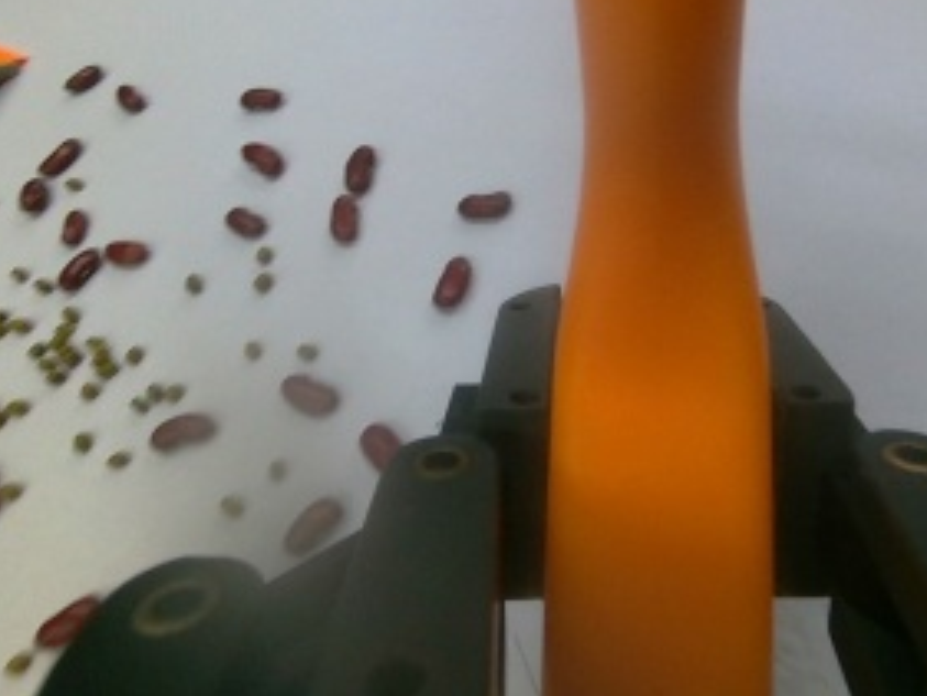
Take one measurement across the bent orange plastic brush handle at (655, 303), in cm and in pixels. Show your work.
True size ≈ 2.3 cm
Edges: (565, 303), (760, 303)
Size in pixels = 760 − 565 = 195 px
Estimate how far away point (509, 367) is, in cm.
8.7
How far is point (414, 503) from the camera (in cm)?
6.5
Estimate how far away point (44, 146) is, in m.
0.263
